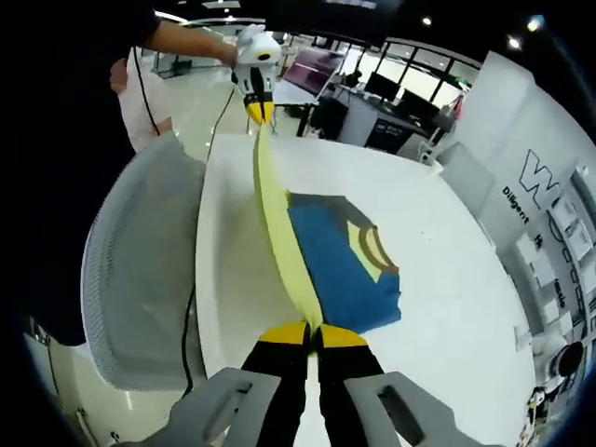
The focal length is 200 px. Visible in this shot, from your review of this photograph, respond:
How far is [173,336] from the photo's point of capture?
0.650 ft

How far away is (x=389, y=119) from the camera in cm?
186.6

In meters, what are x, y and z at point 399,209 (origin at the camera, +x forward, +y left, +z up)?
(0.566, -0.279, 0.071)

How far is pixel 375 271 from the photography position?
15.37 inches

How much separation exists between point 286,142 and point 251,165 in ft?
0.670

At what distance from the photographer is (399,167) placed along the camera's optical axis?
2.611 ft

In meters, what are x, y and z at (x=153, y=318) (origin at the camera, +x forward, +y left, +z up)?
(0.178, 0.201, -0.110)

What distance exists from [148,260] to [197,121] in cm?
291.6

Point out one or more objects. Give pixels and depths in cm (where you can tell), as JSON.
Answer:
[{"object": "yellow sheet", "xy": [280, 242]}, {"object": "white table", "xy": [447, 280], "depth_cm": 43.9}, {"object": "black cable", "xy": [184, 335]}, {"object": "folded garment", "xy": [344, 265], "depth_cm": 38.0}, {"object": "white mesh chair", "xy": [141, 269]}]

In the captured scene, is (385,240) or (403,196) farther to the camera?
(403,196)

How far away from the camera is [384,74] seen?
3352 millimetres

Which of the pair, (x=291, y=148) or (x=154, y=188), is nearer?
(x=154, y=188)

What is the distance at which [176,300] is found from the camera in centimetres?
24.1

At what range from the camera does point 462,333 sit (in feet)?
1.121

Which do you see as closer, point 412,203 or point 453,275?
point 453,275

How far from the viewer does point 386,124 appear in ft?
6.301

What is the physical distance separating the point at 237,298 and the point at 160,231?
17.0 centimetres

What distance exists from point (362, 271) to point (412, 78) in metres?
4.524
